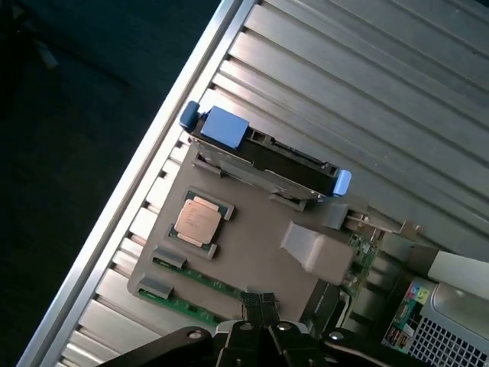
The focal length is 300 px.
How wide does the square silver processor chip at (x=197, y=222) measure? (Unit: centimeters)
4.2 centimeters

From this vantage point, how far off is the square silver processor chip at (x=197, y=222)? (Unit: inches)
12.9 inches

